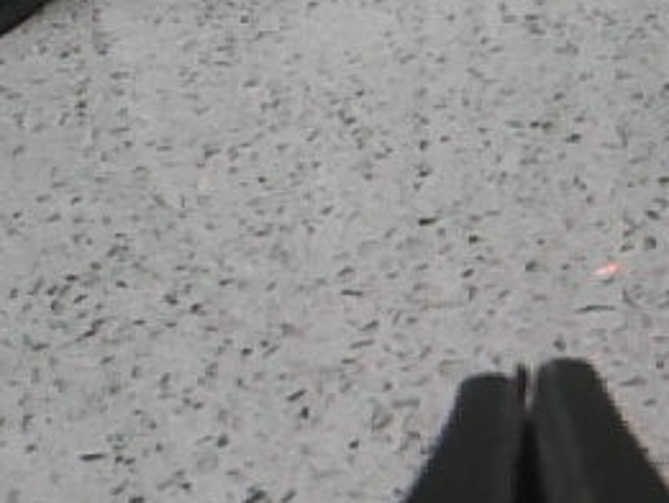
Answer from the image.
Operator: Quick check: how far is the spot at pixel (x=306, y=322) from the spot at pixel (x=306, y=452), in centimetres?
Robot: ~2.4 cm.
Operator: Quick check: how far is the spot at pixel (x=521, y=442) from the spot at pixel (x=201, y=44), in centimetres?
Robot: ~16.5 cm.
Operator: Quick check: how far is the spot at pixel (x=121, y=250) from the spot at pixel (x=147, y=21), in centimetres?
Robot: ~6.9 cm.
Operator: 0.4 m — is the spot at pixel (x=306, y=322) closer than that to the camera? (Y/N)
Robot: Y.
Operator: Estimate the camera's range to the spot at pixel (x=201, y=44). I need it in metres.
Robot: ~0.249 m.
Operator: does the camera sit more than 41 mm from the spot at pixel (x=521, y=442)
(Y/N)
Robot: Y.
